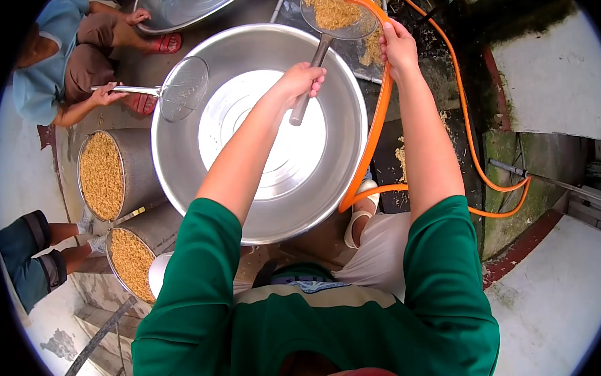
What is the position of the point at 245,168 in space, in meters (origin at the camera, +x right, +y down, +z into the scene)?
(-0.075, -0.027, 0.282)

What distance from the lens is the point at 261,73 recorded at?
672 millimetres

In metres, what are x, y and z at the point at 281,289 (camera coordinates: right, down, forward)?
(-0.026, 0.133, 0.251)

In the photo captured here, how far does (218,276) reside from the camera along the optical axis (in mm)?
208

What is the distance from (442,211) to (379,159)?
493mm

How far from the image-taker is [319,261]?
2.617 ft

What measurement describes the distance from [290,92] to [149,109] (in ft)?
2.40

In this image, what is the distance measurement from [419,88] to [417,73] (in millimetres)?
28

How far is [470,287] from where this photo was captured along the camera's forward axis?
0.15 m

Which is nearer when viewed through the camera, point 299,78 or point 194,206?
point 194,206

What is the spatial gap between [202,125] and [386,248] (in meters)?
0.72

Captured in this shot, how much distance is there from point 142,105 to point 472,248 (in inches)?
41.80

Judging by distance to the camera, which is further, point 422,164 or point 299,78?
point 299,78

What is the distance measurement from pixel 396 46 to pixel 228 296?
0.42 m

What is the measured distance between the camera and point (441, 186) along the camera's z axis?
237 mm

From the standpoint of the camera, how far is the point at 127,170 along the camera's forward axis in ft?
1.42

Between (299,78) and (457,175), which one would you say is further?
(299,78)

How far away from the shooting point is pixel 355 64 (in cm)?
66.1

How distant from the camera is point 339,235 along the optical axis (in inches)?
30.30

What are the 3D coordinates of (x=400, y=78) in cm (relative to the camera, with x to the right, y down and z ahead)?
(15.7, -17.4, 27.0)

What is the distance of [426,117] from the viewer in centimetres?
24.7
